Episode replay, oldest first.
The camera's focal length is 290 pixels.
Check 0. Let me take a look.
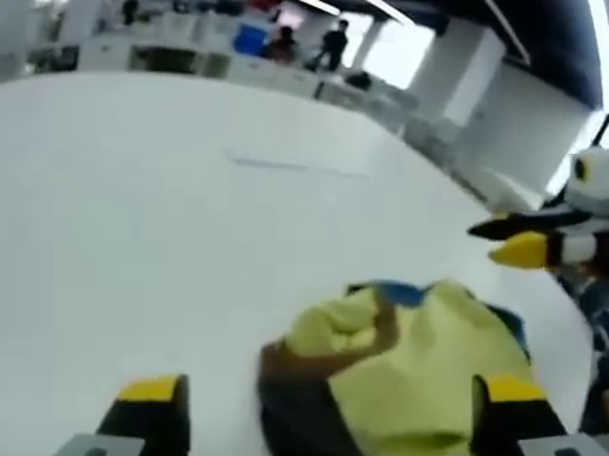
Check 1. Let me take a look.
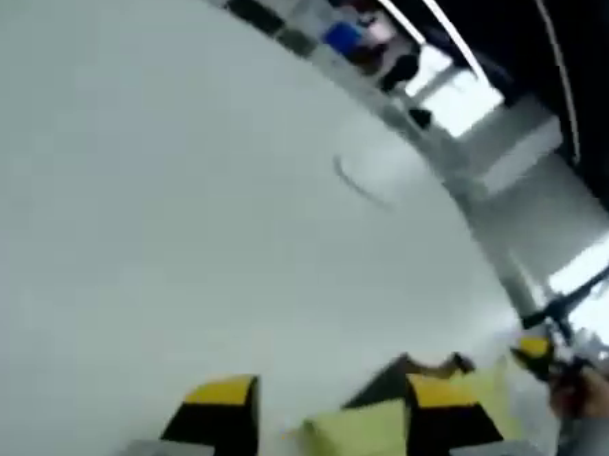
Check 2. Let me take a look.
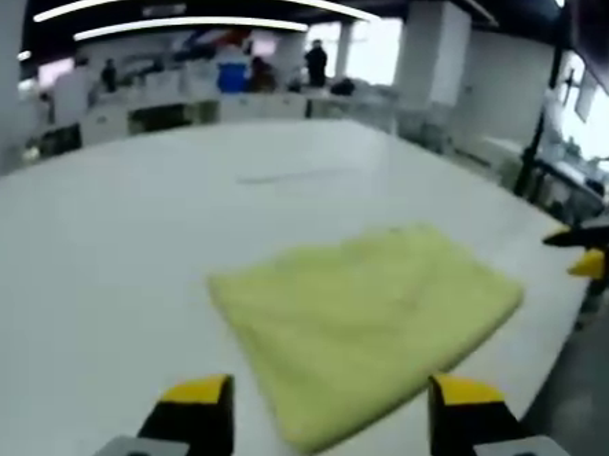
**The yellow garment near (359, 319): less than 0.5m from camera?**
yes

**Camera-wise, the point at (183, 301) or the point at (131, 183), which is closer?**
point at (183, 301)

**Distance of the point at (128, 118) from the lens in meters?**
1.84

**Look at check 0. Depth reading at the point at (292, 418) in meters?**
0.13

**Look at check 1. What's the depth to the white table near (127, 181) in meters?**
0.18

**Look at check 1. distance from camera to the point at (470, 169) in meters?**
3.83

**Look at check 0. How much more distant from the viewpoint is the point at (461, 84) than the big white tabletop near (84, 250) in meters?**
3.24

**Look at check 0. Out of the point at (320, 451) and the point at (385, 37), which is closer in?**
point at (320, 451)

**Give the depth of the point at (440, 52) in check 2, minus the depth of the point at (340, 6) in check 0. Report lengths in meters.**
-2.75

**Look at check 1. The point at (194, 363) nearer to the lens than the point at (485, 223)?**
yes

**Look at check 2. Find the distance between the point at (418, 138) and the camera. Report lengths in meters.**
3.39

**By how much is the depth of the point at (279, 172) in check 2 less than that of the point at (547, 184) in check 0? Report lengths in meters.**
2.84

